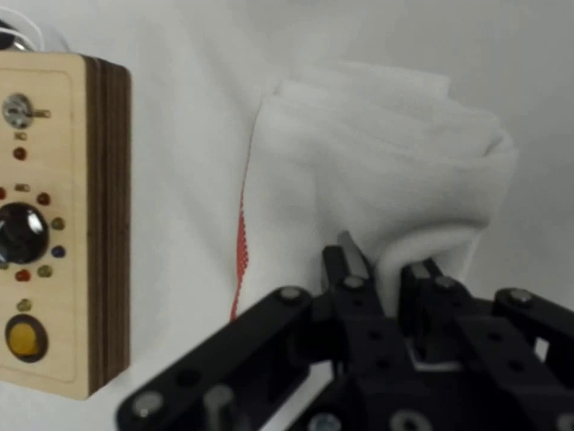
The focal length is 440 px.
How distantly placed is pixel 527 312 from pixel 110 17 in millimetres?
207

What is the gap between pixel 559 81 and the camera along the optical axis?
161 millimetres

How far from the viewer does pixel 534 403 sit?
7.6 cm

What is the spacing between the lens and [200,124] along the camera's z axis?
0.658 feet

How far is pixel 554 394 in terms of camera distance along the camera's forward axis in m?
0.08

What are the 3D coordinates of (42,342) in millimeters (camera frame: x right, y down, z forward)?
(-114, 59, 205)

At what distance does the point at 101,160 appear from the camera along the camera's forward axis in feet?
0.64

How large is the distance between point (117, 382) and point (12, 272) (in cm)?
7.9

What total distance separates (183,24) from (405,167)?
120 mm

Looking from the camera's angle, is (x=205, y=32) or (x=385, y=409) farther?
(x=205, y=32)

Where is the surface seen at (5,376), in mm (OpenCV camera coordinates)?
(-137, 78, 214)

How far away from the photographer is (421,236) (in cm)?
14.7

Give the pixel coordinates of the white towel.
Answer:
(337,156)

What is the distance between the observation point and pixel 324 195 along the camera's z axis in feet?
0.54

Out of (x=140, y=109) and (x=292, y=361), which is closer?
(x=292, y=361)

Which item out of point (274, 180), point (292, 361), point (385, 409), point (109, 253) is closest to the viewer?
point (385, 409)

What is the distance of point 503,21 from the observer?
16.3 cm

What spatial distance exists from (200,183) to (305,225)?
63 mm
